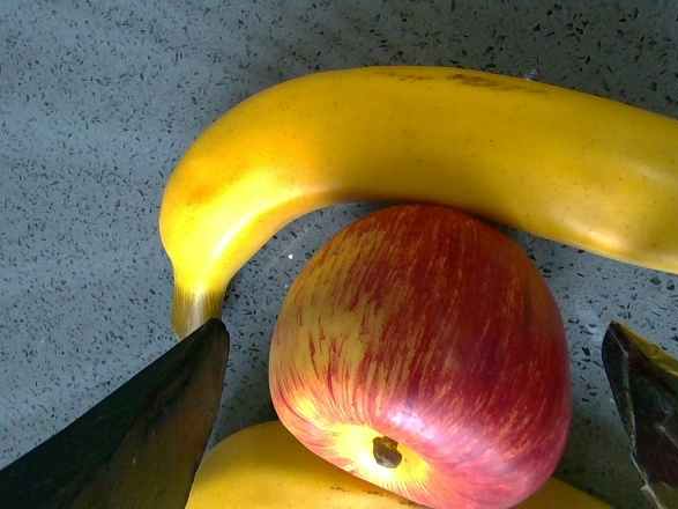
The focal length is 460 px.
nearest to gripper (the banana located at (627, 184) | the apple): apple
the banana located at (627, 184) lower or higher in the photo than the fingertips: higher
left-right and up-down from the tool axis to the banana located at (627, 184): 50 mm right / 28 mm up
